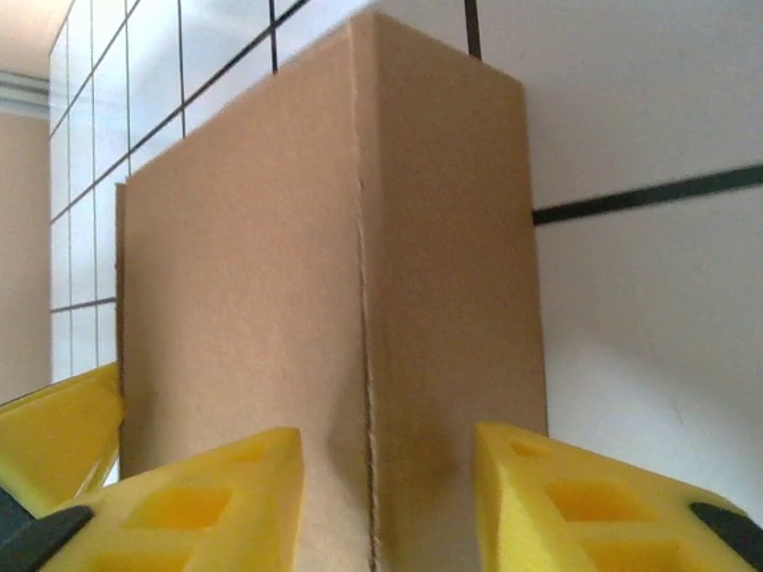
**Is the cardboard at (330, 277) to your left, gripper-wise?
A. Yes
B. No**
A

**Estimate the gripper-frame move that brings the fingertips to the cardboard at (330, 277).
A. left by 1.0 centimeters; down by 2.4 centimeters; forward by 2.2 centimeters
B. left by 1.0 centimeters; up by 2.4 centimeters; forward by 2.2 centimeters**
B

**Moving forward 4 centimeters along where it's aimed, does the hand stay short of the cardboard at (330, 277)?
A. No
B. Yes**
A

